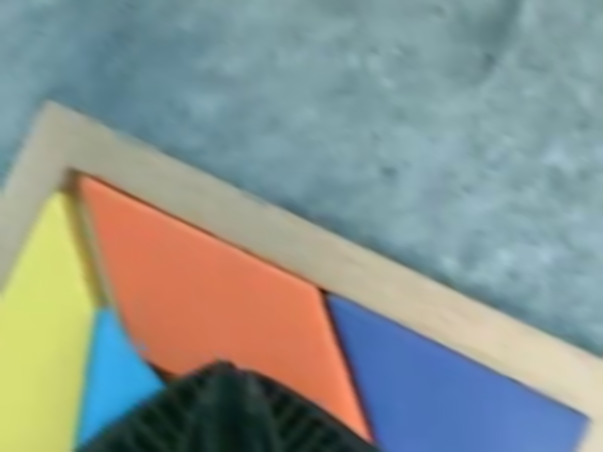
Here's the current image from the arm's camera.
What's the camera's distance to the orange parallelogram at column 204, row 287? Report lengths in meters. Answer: About 0.127 m.
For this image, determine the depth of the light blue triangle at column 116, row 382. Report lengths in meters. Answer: About 0.125 m.
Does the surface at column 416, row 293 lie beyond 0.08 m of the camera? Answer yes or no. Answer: Yes.
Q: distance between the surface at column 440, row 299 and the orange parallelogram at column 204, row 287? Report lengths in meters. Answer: About 0.042 m.
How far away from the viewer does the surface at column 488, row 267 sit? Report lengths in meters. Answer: About 0.130 m.
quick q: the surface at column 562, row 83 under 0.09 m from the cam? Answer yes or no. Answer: No.
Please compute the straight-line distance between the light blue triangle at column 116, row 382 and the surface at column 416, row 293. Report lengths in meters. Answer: About 0.055 m.
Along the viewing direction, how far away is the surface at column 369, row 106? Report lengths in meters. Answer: About 0.137 m.
